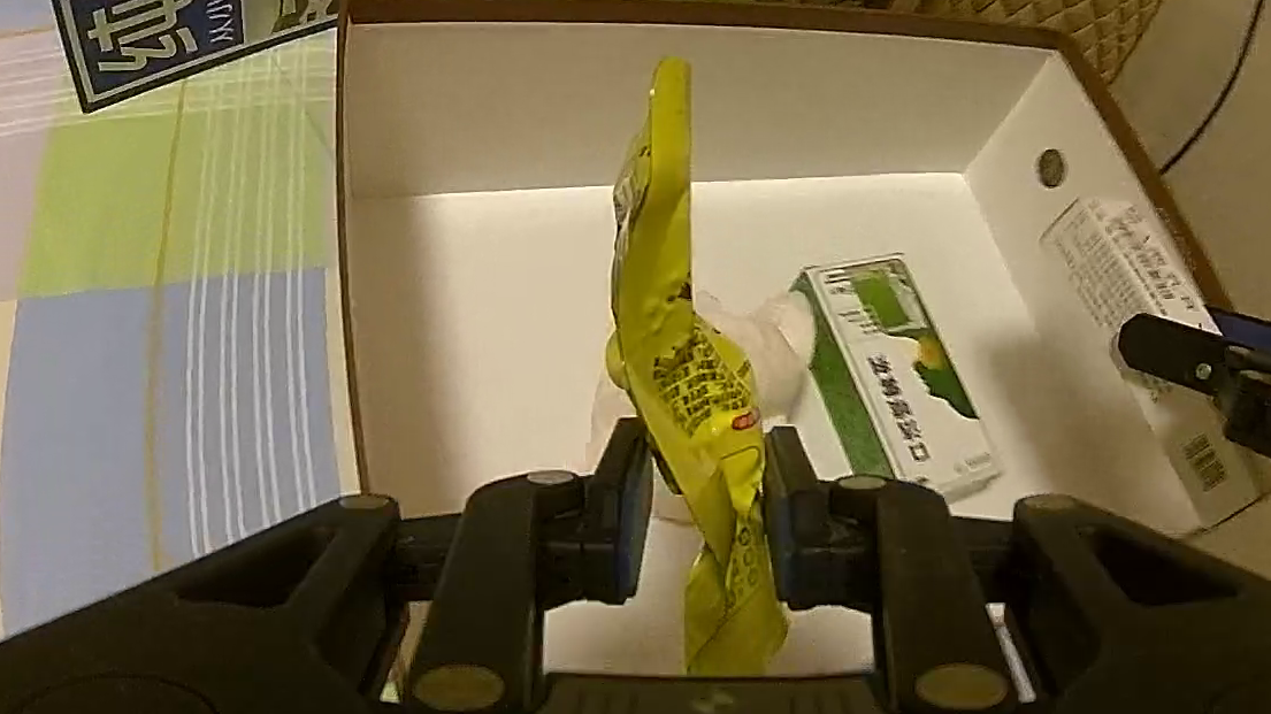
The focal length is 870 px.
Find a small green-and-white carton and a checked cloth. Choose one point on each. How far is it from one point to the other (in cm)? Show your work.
Small green-and-white carton: pixel (900, 379), depth: about 35.9 cm
Checked cloth: pixel (43, 219), depth: about 30.2 cm
Gap across the image: about 38.4 cm
Depth gap = 35.9 - 30.2 = 5.7 cm
Total distance = sqrt(gap across the image^2 + depth gap^2) = sqrt(38.4^2 + 5.7^2) = 38.8 cm
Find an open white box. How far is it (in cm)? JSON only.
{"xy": [810, 102], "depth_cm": 39.6}
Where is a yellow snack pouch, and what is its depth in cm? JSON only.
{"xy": [693, 379], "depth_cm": 13.8}
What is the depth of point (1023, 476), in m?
0.384
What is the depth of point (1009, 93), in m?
0.435
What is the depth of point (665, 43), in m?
0.336
